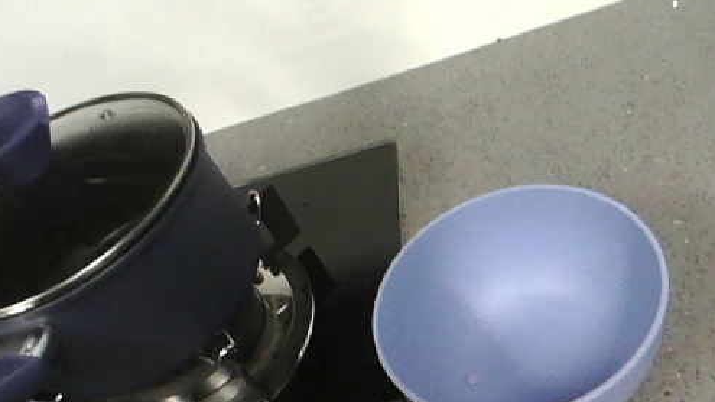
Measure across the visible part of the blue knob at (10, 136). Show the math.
True span ≈ 5.3 cm
Opposite edges: (10, 93), (10, 187)
Apparent span = 187 − 93 = 94 px
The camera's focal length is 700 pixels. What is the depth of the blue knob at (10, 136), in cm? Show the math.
Depth = focal length × true span ÷ apparent span = 700 × 5.3 ÷ 94 = 39.5 cm
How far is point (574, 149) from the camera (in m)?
0.518
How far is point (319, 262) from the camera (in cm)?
51.7
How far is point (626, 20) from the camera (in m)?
0.599
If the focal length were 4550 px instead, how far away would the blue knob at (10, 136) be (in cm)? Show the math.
Depth = focal length × true span ÷ apparent span = 4550 × 5.3 ÷ 94 = 256.5 cm
